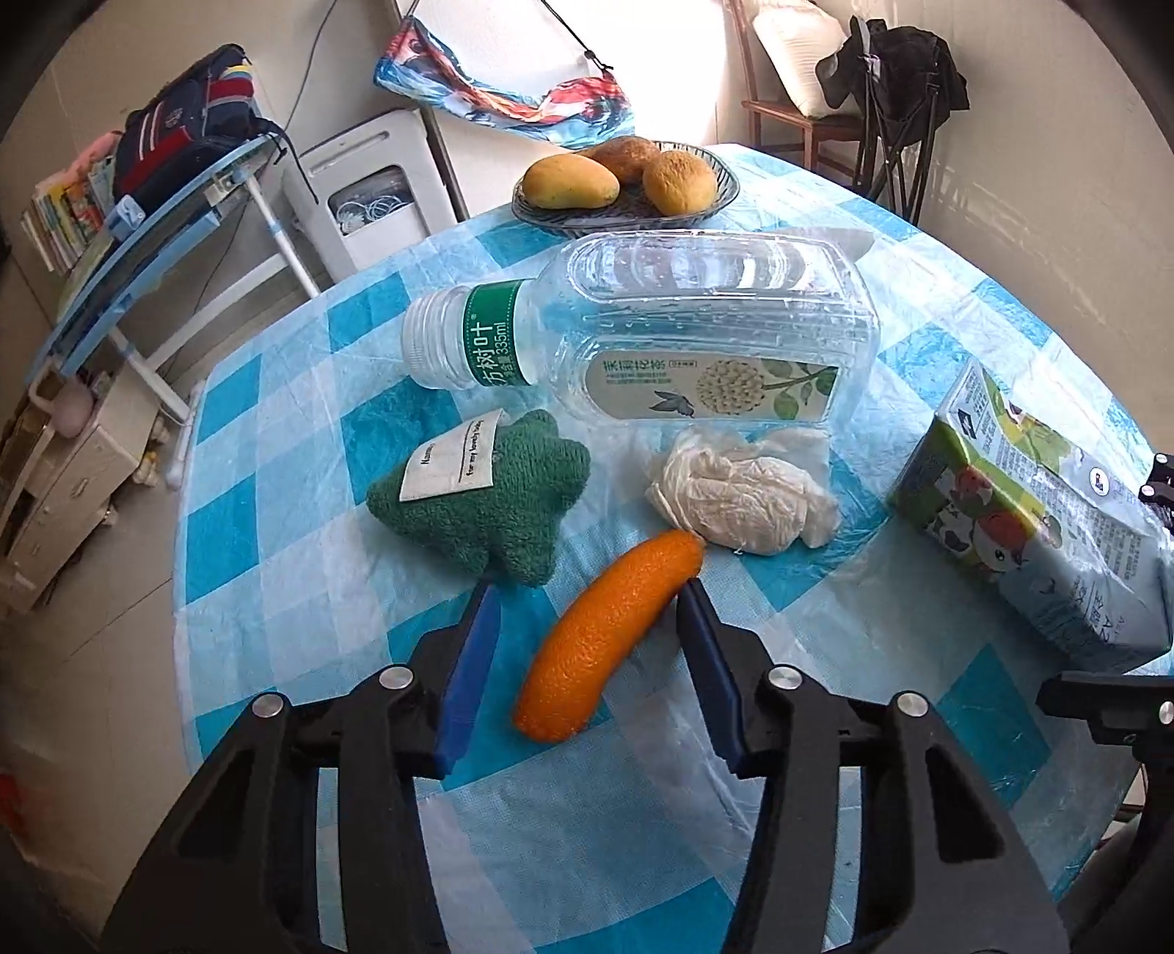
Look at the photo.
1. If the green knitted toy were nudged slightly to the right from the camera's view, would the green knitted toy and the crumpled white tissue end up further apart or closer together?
closer together
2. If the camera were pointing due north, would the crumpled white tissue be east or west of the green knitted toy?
east
